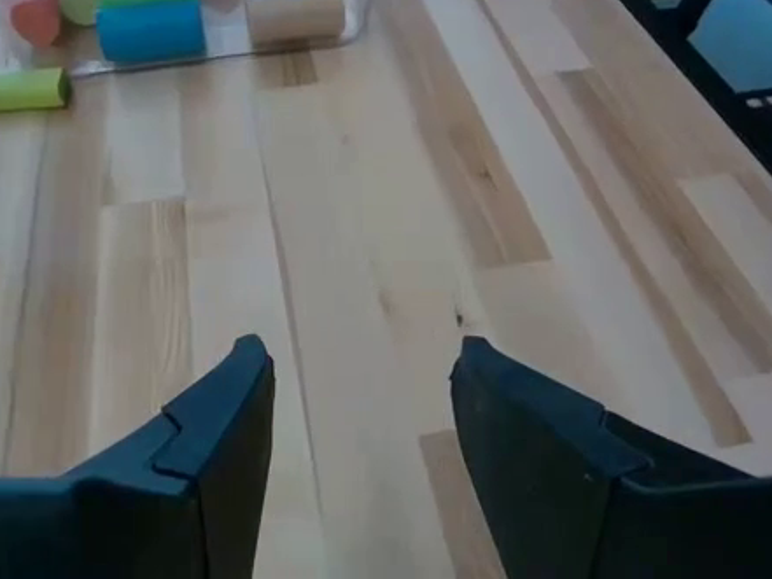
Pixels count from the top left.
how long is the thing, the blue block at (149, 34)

6.3 cm

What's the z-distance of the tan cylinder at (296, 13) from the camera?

36.4 cm

